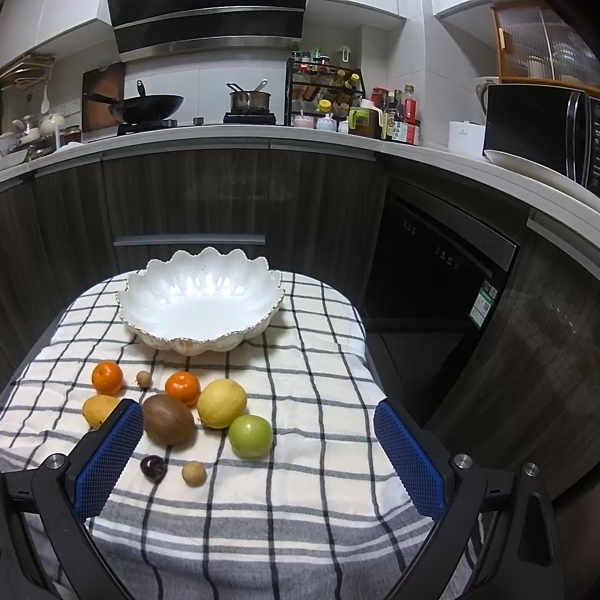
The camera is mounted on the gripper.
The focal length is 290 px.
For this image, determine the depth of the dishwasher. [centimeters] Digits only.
57.5
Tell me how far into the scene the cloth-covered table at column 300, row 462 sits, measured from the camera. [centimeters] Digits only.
29.0
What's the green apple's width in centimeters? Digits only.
4.8
